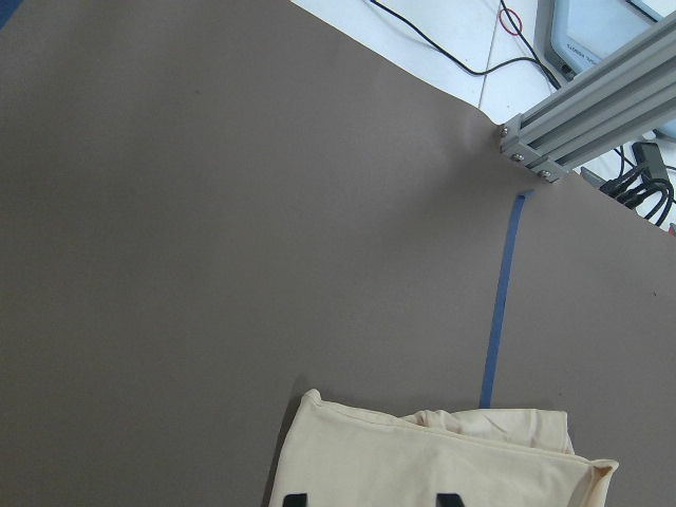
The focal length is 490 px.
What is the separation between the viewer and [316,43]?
1.283 ft

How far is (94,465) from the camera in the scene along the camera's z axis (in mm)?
256

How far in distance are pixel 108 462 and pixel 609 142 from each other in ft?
1.371

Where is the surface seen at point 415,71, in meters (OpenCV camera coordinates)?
(0.091, -0.218, 0.578)

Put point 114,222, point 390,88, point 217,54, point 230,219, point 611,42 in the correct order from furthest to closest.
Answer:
point 611,42, point 390,88, point 217,54, point 230,219, point 114,222

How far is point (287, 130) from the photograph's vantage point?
35.9 cm

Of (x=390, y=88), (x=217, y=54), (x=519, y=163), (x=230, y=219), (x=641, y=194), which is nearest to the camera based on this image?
(x=230, y=219)

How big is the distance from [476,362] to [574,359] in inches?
4.10

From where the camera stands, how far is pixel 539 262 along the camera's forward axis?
16.97 inches

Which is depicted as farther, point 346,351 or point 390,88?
point 390,88

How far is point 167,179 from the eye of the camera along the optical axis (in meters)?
0.313

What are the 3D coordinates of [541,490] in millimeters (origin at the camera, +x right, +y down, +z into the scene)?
(152, 175, 366)

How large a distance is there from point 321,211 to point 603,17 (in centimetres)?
64.4

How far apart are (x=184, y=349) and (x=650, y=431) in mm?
407

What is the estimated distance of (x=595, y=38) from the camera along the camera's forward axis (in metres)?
0.705

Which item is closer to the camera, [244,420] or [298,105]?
[244,420]

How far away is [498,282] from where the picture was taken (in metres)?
0.405

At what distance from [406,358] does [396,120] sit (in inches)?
7.57

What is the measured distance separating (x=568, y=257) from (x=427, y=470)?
0.782 feet

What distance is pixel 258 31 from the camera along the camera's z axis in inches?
14.61

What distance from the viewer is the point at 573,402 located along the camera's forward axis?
1.326 ft

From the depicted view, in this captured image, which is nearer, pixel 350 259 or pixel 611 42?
pixel 350 259

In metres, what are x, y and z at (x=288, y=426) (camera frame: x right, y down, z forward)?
(-0.031, 0.105, 0.304)
